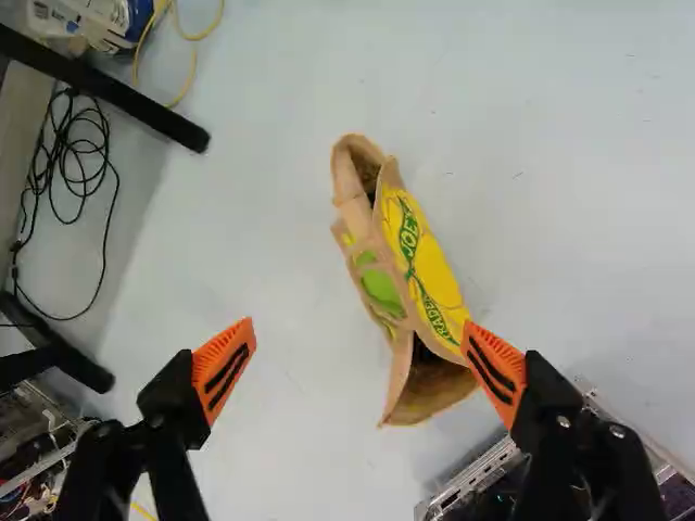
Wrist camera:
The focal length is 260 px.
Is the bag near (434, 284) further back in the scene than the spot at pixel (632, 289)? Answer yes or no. No.
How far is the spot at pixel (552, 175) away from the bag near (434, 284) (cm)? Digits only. 41.3
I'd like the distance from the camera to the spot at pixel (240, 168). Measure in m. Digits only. 0.730
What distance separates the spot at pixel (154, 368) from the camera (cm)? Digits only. 84.4
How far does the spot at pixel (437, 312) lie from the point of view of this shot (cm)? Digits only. 48.6
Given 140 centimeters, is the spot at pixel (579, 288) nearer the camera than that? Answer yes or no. Yes.
